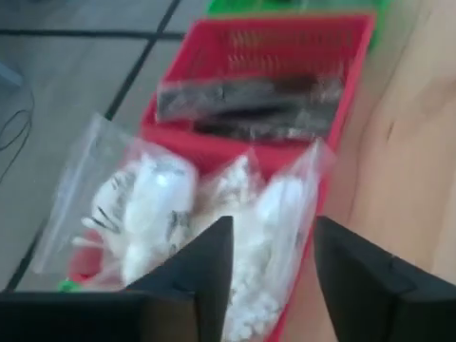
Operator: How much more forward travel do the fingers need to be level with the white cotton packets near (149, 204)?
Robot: 0.055 m
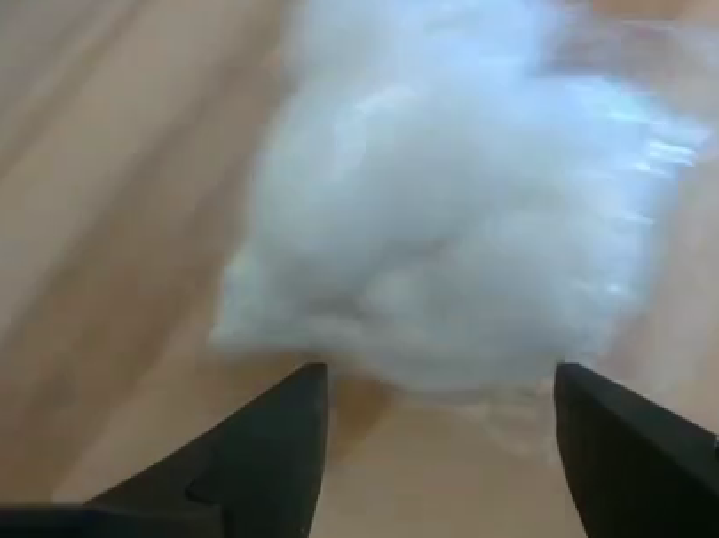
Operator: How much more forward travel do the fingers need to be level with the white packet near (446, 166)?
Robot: 0.017 m
